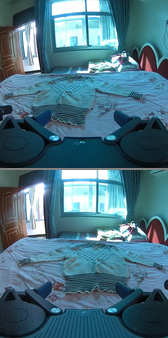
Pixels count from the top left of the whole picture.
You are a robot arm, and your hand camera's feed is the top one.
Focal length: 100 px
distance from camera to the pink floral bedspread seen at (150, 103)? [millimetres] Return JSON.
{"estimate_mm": 468}

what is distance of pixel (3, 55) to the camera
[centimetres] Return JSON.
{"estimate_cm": 173.0}

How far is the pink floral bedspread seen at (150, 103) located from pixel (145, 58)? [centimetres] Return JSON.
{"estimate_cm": 155.3}

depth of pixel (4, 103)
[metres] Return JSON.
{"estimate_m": 0.513}

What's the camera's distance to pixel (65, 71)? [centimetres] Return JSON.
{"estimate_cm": 199.6}

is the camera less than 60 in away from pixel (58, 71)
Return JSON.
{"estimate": false}

